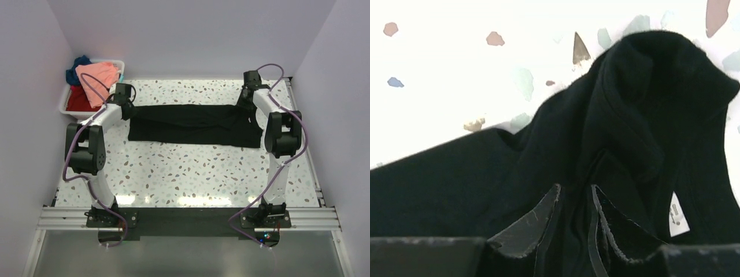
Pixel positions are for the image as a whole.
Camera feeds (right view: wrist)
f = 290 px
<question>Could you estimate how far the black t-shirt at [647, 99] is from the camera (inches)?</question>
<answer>6.4 inches</answer>
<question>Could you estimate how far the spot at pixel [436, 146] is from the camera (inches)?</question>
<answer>7.9 inches</answer>
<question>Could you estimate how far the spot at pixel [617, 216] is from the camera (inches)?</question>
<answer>3.9 inches</answer>
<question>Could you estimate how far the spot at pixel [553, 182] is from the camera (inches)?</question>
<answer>7.1 inches</answer>
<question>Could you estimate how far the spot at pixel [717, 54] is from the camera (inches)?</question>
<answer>6.0 inches</answer>
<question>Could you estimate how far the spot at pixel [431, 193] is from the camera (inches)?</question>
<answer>8.0 inches</answer>
